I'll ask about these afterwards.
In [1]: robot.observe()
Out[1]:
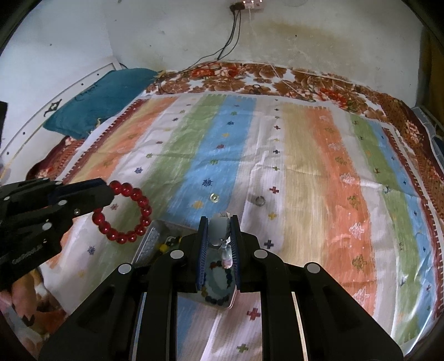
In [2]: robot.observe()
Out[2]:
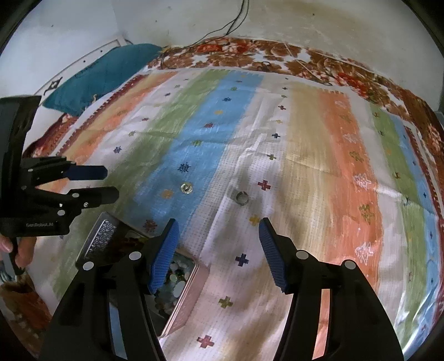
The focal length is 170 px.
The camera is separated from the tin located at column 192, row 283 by 13.0 cm.
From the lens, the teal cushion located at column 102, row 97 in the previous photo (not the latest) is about 60.8 cm away.
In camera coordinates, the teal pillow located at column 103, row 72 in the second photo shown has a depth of 53.1 cm.
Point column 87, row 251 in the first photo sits 25.0 cm from the camera.
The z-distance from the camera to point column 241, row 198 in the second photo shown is 24.2 cm.
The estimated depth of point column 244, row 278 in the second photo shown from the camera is 17.6 cm.
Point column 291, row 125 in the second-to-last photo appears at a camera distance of 47.0 cm.
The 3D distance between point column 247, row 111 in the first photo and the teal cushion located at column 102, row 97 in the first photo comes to 69.5 cm.
